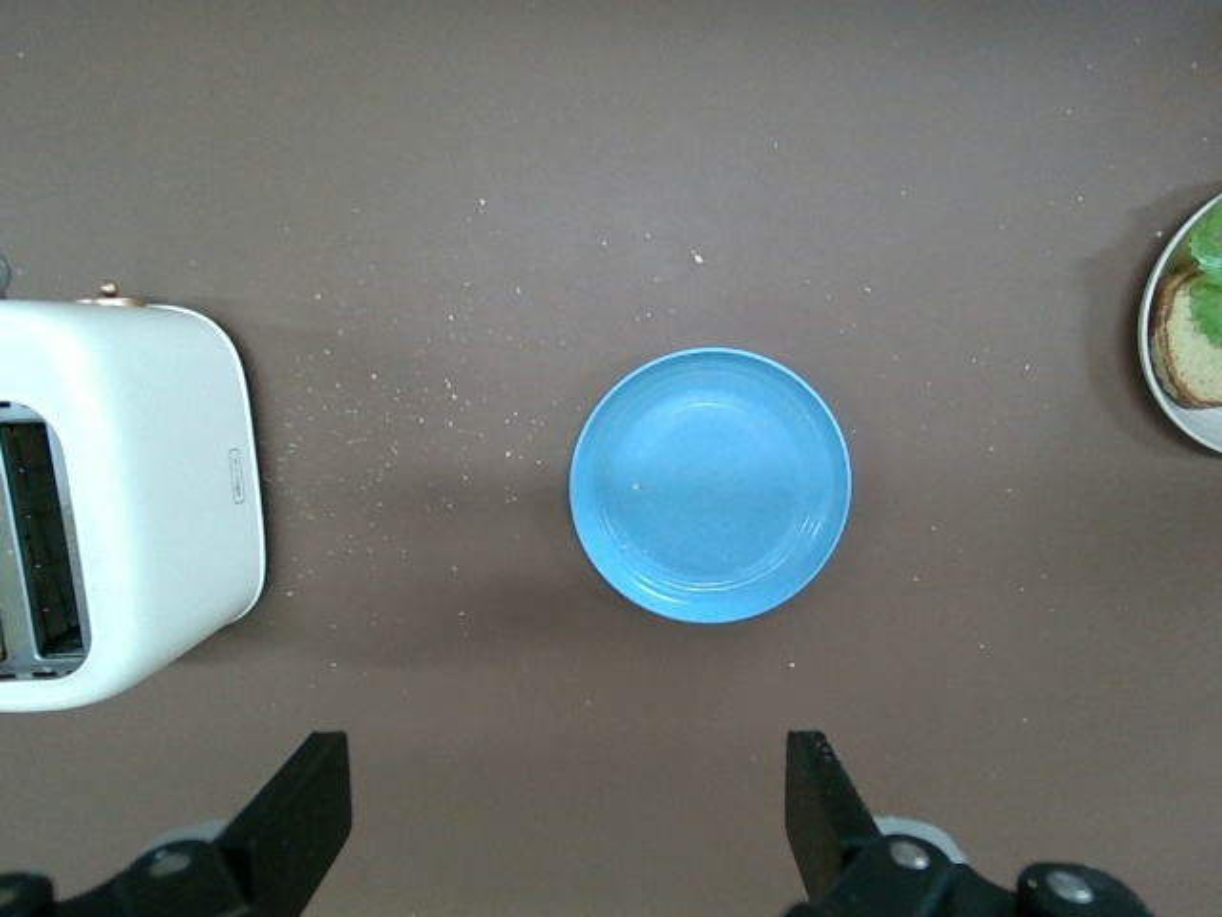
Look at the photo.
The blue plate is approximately 8 in in width.
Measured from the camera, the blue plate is 21 in away.
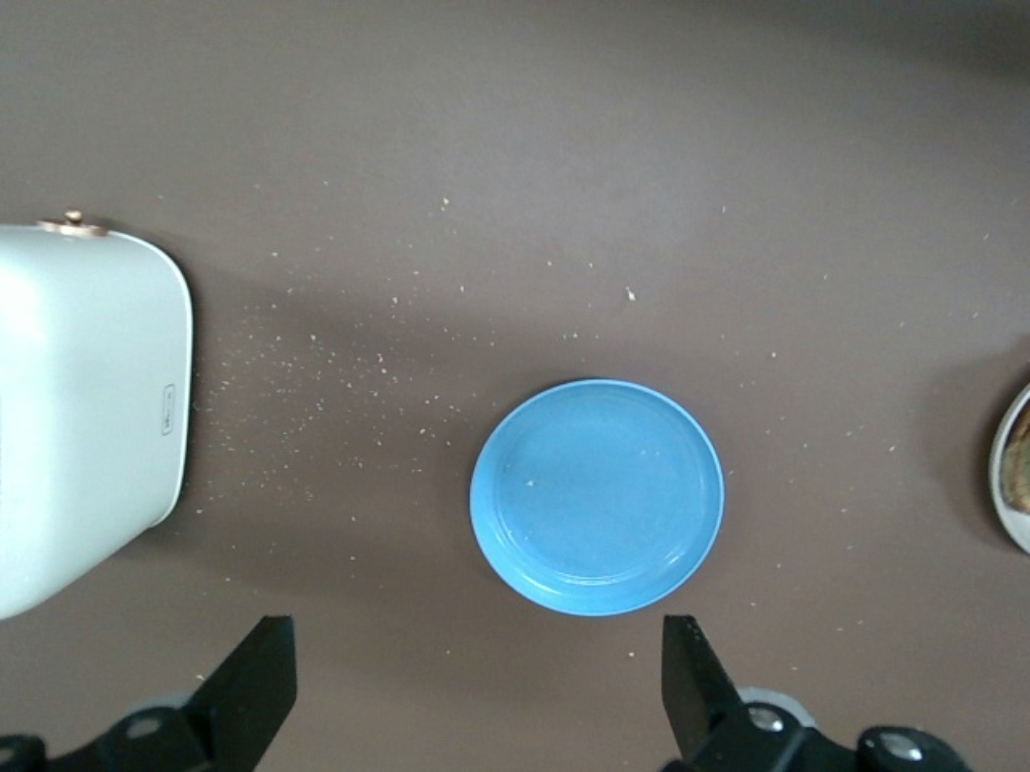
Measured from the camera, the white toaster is 14 in away.
